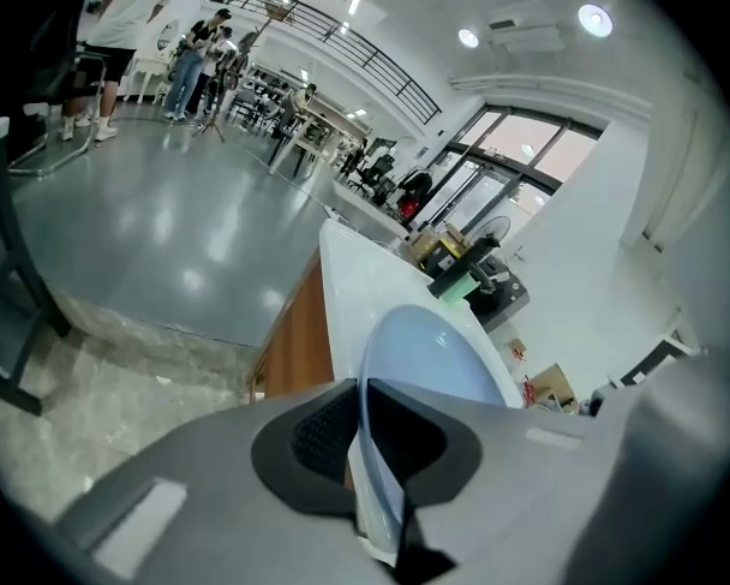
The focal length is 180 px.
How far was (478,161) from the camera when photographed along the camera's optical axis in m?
3.092

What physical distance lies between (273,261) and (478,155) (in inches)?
182.64

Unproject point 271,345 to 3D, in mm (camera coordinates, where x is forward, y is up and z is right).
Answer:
(451, -144, -253)

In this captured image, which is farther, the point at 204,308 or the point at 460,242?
the point at 460,242

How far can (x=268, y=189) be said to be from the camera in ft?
4.295

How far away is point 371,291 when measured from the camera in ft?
0.857

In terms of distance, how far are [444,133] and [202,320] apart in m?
5.832

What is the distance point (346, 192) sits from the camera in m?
2.826

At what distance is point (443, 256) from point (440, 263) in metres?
0.109

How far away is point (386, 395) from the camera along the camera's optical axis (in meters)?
0.088

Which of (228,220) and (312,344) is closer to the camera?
(312,344)

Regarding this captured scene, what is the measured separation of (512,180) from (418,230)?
2.100 metres

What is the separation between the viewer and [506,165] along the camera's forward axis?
255.1 centimetres

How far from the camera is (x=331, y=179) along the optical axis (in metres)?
2.880

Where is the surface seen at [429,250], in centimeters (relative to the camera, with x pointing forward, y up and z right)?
(257.9, 62.3, 95.0)

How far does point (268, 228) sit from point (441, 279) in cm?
102.8

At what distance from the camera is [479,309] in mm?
1747

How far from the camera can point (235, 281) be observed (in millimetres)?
636

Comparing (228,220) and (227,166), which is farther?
(227,166)

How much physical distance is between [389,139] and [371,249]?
598.2cm

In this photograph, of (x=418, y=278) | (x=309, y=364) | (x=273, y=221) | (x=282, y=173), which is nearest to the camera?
(x=309, y=364)

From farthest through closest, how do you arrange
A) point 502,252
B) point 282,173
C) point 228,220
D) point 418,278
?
point 502,252 > point 282,173 > point 228,220 > point 418,278

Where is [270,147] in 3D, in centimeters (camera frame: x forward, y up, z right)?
(208.0, 216.7, -138.4)
